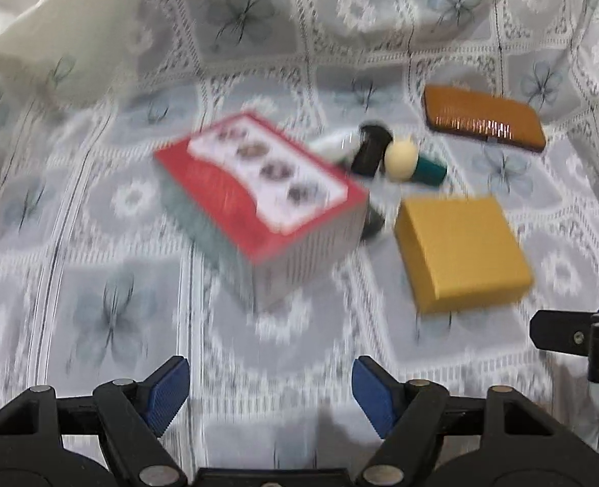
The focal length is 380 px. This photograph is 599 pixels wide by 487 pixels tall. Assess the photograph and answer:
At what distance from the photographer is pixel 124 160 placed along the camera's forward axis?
1.178 feet

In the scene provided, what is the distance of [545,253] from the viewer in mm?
288

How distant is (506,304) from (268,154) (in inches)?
8.22

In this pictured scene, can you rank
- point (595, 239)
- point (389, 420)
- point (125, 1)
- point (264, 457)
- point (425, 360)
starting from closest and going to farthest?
point (389, 420) → point (264, 457) → point (425, 360) → point (595, 239) → point (125, 1)

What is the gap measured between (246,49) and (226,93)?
0.209 ft

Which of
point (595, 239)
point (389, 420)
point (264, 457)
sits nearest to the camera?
point (389, 420)

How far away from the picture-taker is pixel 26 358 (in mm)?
222

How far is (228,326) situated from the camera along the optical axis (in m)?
0.250

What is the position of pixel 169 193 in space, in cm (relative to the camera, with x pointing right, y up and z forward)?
(-9.9, 3.9, 28.0)

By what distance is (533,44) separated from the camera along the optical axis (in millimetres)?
359

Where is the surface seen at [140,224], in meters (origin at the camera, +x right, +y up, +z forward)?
(-0.137, 0.018, 0.309)

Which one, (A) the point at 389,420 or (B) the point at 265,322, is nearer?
(A) the point at 389,420

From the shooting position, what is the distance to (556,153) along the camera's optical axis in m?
0.374

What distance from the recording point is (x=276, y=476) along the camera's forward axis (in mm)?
57

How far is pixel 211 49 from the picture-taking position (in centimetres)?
37.9

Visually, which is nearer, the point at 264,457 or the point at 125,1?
the point at 264,457

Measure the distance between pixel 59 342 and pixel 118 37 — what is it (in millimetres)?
331

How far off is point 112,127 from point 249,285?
0.304 metres

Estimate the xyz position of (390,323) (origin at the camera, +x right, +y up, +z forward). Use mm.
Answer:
(63, -54, 252)

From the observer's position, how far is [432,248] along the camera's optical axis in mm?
253

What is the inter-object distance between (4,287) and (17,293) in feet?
0.065

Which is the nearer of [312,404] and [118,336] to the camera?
[312,404]

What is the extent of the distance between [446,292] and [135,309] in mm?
217
